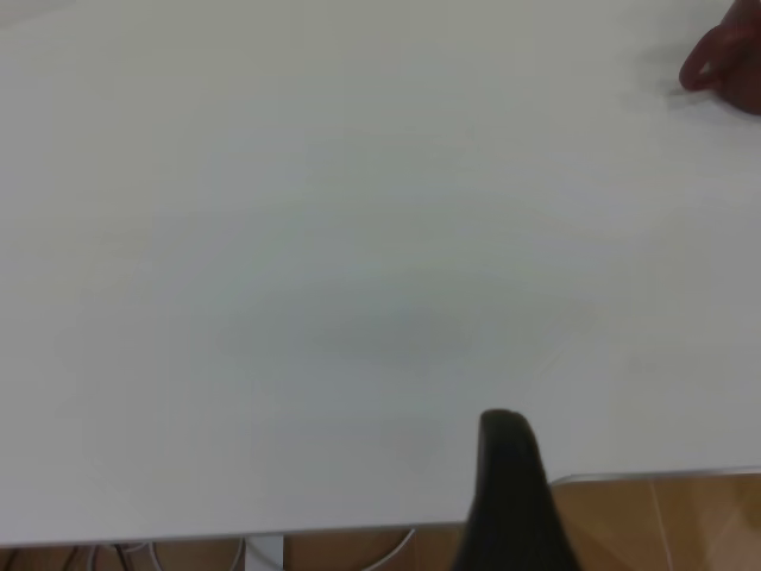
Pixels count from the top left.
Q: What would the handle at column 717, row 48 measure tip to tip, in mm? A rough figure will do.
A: 55 mm.
